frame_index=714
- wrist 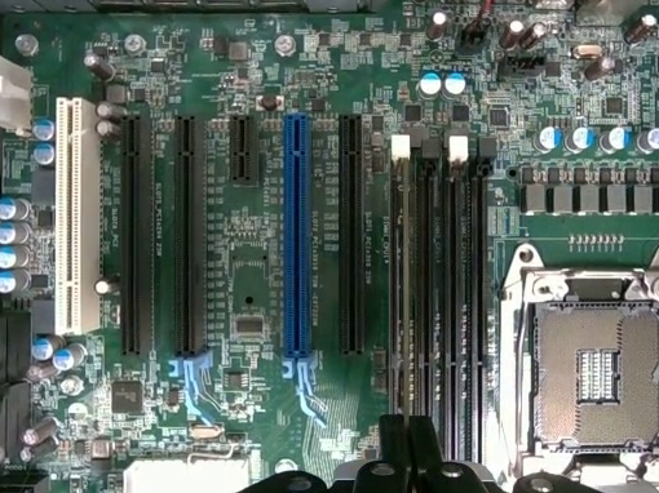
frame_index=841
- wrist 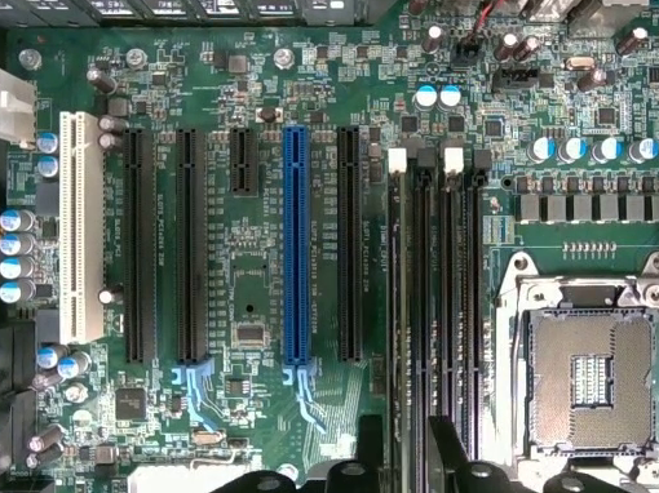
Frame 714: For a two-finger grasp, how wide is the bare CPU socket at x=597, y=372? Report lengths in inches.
1.9
